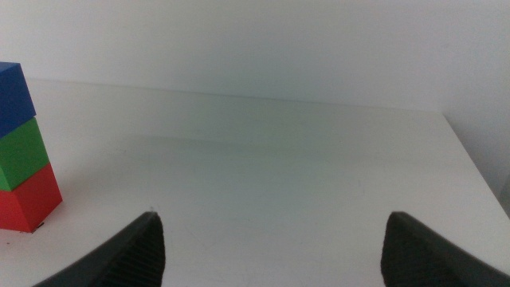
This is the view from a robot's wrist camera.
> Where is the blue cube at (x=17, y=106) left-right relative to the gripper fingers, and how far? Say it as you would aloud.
twenty-one centimetres to the left
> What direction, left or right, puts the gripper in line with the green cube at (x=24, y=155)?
left
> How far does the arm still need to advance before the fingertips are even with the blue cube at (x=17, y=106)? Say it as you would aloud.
twenty centimetres
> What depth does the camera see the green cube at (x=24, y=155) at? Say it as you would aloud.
thirty-two centimetres
